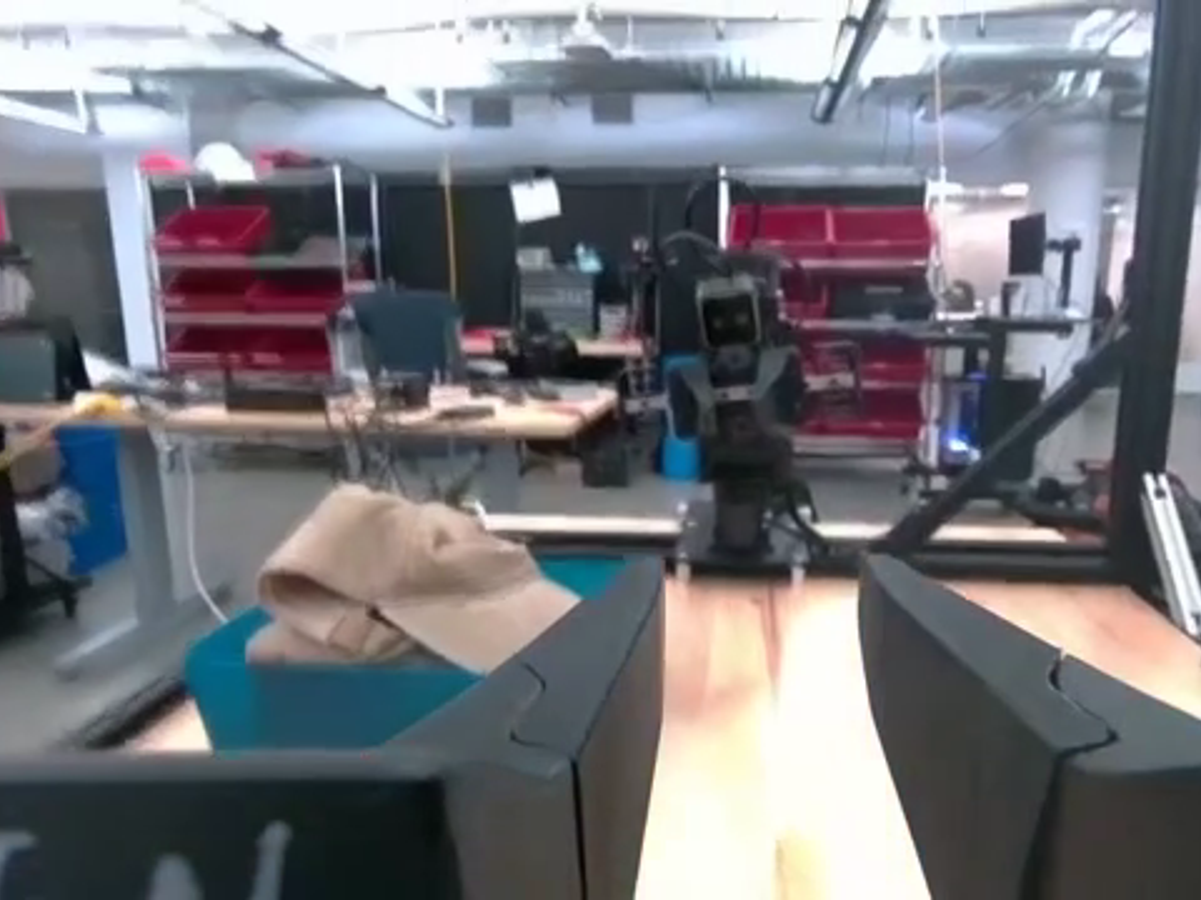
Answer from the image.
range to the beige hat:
46.3 cm
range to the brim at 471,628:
47.4 cm
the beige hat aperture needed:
8.4 cm
